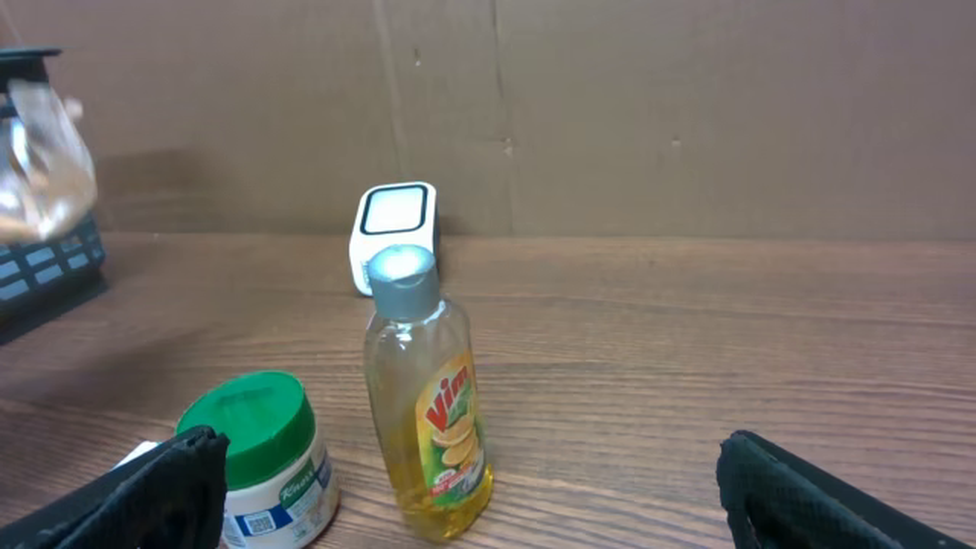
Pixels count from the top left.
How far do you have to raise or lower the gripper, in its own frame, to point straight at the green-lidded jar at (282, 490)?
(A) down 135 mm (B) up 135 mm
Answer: A
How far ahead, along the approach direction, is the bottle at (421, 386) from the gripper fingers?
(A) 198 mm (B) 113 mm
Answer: B
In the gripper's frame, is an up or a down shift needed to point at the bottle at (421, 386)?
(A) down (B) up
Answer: A
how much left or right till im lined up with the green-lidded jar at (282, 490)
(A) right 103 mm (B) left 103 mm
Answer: B
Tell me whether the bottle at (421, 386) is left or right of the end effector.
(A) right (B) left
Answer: B
